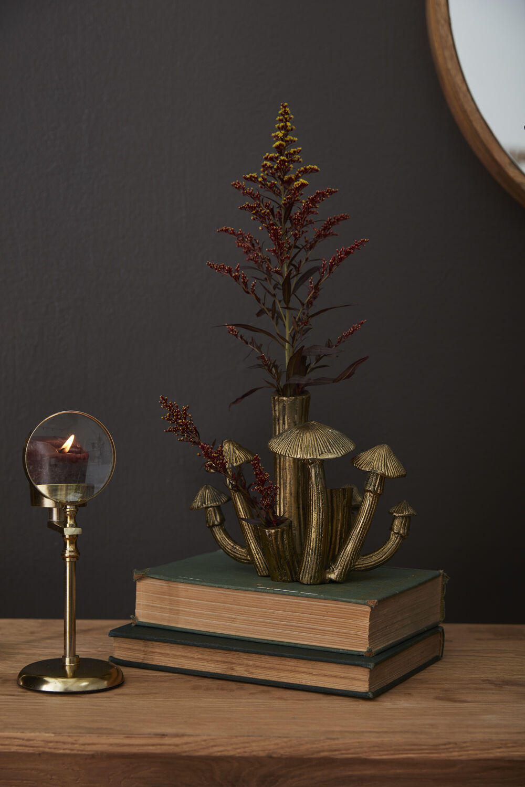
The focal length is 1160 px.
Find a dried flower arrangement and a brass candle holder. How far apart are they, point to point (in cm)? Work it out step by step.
Dried flower arrangement: at (297, 445), depth ≈ 92.8 cm
Brass candle holder: at (64, 490), depth ≈ 92.7 cm
Offset across the image ≈ 19.0 cm
Depth offset = 92.8 − 92.7 = 0.1 cm
Distance = √(offset across the image² + depth offset²) = √(19.0² + 0.1²) = 19.0 cm
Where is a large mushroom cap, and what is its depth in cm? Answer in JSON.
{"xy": [311, 442], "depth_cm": 92.6}
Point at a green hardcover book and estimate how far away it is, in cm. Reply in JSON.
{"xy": [274, 661], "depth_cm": 91.3}
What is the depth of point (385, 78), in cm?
116.1
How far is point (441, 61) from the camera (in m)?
1.127
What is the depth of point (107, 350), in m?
1.185
